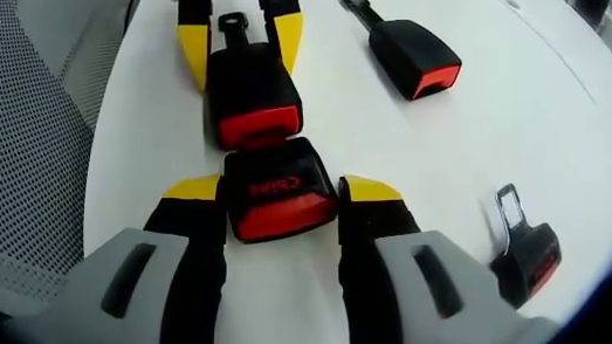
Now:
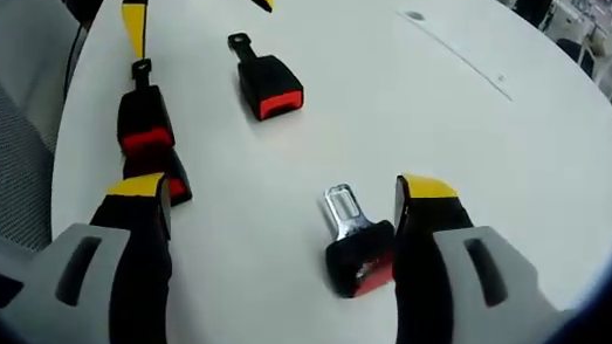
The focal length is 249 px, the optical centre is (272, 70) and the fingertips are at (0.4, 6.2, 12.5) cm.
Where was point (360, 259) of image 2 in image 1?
[527, 270]
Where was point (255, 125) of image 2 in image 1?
[404, 106]
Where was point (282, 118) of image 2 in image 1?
[432, 99]
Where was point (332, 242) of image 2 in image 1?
[504, 252]
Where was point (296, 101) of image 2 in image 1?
[449, 78]
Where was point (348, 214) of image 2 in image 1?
[513, 219]
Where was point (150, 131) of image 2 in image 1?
[262, 111]
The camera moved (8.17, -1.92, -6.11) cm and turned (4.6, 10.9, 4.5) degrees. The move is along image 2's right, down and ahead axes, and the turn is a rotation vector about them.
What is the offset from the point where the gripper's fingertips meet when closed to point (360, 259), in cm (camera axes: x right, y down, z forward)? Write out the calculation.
In image 1: (527, 270)
Lens distortion: too large to triangulate
Depth ≈ 11.2 cm
Right of the camera ≈ 5.4 cm
Down from the camera ≈ 11.6 cm
From the fingertips = (right, down, depth) − fingertips = (5.4, 11.6, 11.2) − (0.4, 6.2, 12.5) = (5.0, 5.4, -1.3) cm
Would closing now pinch that exact spot? no
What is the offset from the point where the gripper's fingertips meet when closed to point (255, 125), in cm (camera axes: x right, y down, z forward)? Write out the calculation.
In image 1: (404, 106)
Lens distortion: too large to triangulate
Depth ≈ 23.3 cm
Right of the camera ≈ -1.6 cm
Down from the camera ≈ 5.3 cm
From the fingertips = (right, down, depth) − fingertips = (-1.6, 5.3, 23.3) − (0.4, 6.2, 12.5) = (-2.0, -0.9, 10.8) cm
Would closing now pinch that exact spot? no
